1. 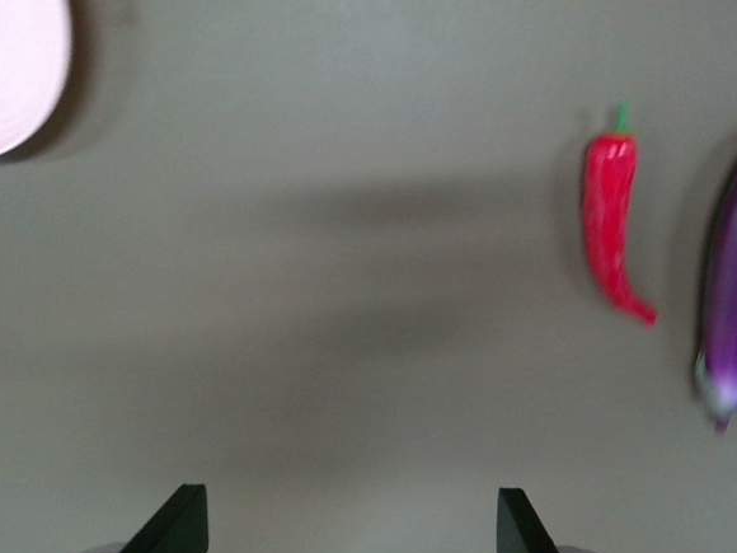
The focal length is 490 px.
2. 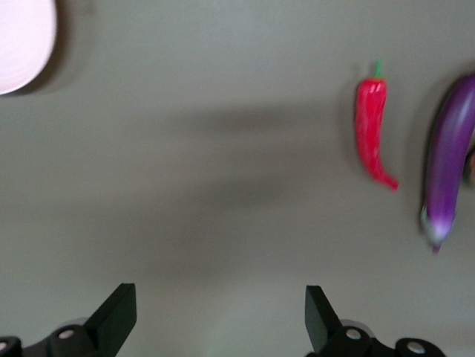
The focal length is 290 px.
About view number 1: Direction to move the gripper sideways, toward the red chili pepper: right.
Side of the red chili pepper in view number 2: right.
